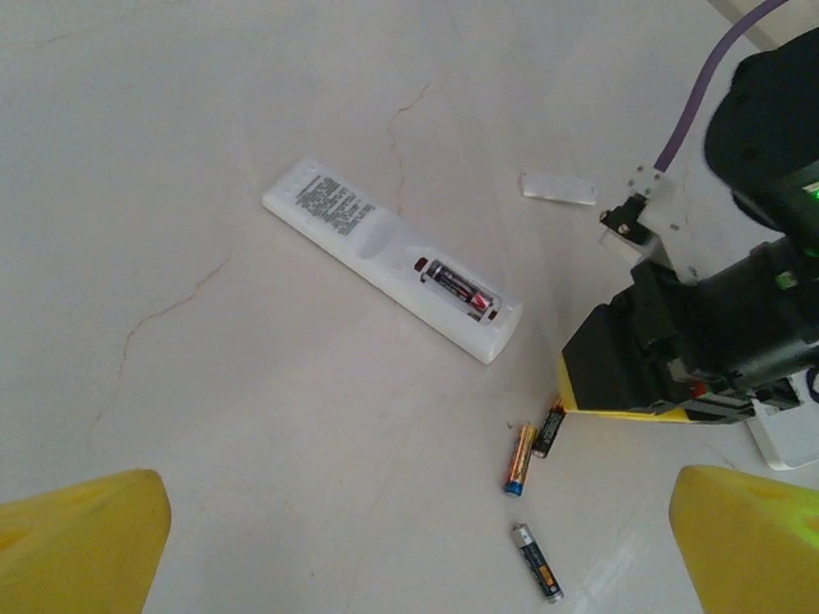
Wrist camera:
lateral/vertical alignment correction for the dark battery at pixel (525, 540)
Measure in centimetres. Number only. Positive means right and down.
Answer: [+6.2, +16.8]
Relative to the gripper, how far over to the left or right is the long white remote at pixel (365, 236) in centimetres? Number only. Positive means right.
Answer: -3.2
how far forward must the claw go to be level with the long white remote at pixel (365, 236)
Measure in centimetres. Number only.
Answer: 23.9
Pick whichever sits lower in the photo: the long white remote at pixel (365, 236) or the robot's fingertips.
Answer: the robot's fingertips
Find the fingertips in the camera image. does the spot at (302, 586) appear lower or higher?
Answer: lower
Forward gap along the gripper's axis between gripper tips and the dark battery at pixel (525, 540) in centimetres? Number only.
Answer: 12.7
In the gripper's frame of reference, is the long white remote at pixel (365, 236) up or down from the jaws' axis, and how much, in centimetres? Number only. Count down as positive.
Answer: +2.7
